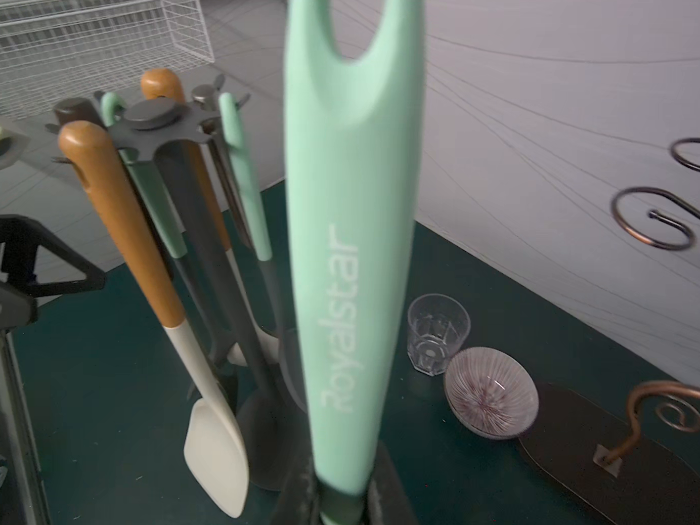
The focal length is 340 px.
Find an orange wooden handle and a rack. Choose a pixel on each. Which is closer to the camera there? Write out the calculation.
Orange wooden handle: at (87, 147), depth ≈ 14.8 cm
Rack: at (30, 50), depth ≈ 49.1 cm
Compare the depths: 14.8 < 49.1
Answer: orange wooden handle
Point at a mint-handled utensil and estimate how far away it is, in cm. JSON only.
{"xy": [344, 122], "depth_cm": 4.9}
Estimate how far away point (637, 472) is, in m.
0.405
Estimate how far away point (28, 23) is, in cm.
47.6
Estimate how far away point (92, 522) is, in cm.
40.7
